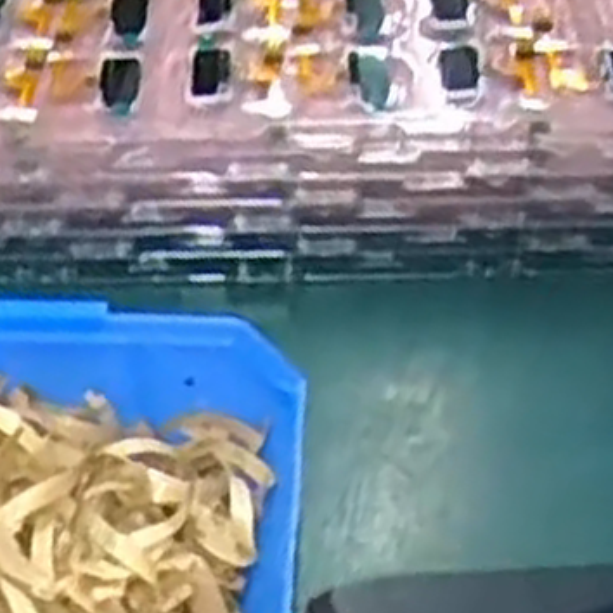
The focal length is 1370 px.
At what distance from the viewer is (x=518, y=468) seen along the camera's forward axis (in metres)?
0.46

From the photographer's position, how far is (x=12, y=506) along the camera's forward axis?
0.37 m

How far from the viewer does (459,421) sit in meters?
0.47

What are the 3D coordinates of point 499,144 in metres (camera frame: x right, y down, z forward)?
(0.069, -0.058, 0.493)

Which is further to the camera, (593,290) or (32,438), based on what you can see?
(593,290)

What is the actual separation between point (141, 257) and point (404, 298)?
0.10 metres

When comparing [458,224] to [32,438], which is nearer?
[32,438]

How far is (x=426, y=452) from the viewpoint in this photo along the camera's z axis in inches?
18.16

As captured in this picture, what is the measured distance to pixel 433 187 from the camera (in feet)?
1.63

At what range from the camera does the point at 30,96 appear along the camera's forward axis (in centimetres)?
51.7

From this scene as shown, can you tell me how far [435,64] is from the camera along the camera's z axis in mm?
526

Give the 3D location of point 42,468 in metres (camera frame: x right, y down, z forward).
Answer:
(-0.075, 0.046, 0.389)

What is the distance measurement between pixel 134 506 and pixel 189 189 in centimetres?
14.1

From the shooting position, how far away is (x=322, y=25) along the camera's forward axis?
0.54 meters

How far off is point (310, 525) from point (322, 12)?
0.714 ft

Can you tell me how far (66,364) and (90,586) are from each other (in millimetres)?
85

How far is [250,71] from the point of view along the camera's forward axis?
0.52 meters

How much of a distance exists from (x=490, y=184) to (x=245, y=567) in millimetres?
177

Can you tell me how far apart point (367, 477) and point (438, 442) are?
0.03 meters

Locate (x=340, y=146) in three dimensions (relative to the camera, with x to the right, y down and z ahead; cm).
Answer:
(1.2, -5.7, 48.9)
